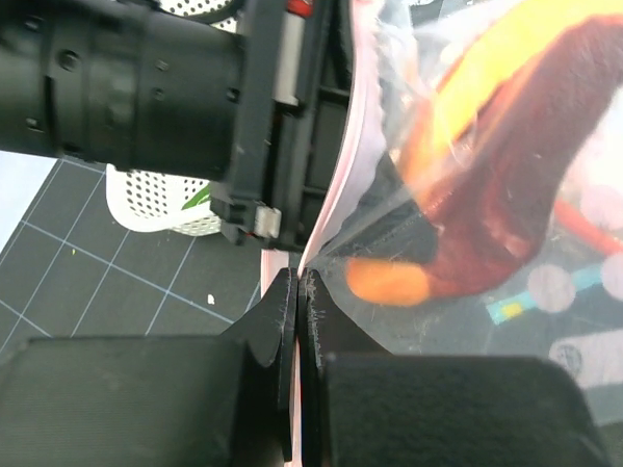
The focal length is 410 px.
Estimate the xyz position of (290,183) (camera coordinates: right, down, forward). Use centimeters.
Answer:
(-0.7, -1.7, 14.1)

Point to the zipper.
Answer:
(331, 208)

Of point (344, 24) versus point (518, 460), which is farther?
point (344, 24)

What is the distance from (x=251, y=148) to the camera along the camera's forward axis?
12.8cm

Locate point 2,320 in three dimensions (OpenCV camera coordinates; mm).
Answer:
(-408, 115, 526)

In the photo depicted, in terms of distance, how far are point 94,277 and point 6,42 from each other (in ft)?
1.44

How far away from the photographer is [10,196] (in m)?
0.61

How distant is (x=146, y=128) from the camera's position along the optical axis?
0.13 meters

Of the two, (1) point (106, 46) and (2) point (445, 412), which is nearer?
(2) point (445, 412)

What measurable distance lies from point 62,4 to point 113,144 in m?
0.04

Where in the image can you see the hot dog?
(513, 191)

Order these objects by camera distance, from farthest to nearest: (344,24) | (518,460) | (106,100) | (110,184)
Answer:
(110,184)
(344,24)
(106,100)
(518,460)

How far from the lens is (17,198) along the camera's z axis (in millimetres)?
611

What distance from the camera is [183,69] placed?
0.13 metres

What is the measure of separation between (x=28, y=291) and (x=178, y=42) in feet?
1.77

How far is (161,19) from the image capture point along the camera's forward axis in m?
0.13

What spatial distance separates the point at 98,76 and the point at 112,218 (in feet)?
1.47

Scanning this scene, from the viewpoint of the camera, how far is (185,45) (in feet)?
0.42

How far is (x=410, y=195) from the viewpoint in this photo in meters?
0.19
